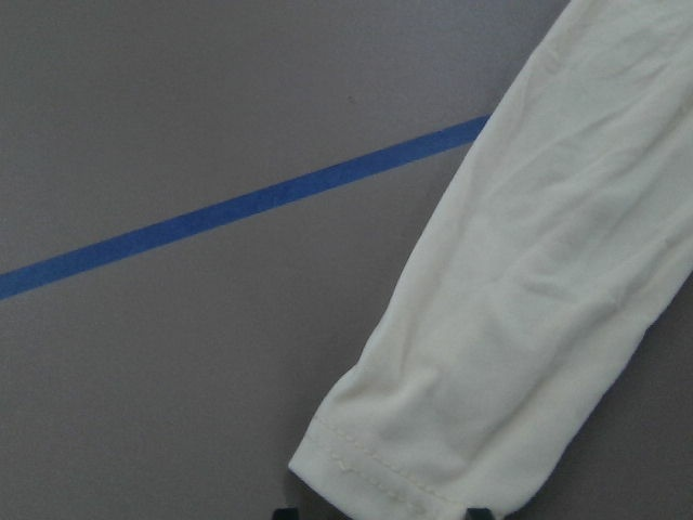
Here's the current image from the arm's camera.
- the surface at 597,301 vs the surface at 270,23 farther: surface at 270,23
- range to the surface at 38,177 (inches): 8.1
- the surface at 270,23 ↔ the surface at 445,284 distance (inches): 5.8
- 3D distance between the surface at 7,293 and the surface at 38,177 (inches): 2.0
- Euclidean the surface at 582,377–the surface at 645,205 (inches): 3.0
